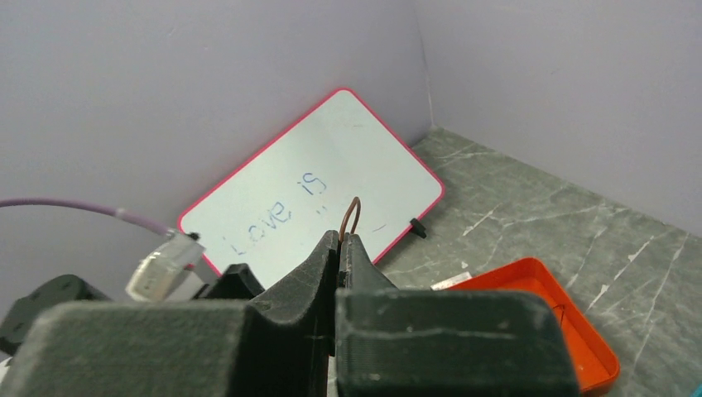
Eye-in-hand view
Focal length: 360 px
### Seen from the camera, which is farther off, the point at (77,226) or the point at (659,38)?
The point at (77,226).

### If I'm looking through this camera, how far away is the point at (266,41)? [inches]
24.0 inches.

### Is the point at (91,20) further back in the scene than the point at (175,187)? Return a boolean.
False

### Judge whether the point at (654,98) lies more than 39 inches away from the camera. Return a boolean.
False

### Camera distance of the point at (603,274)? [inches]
21.6 inches.

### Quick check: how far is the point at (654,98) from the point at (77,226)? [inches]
34.4 inches.

